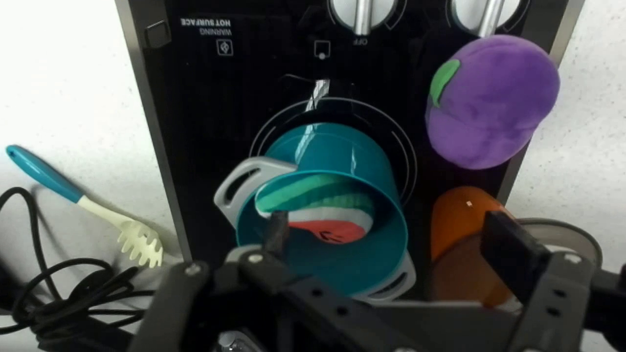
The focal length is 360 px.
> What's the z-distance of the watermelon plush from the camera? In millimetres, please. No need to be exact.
approximately 213 mm
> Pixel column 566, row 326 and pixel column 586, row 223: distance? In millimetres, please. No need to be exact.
approximately 305 mm
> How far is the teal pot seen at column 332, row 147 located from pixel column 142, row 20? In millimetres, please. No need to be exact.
approximately 158 mm
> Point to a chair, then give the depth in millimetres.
not in this picture
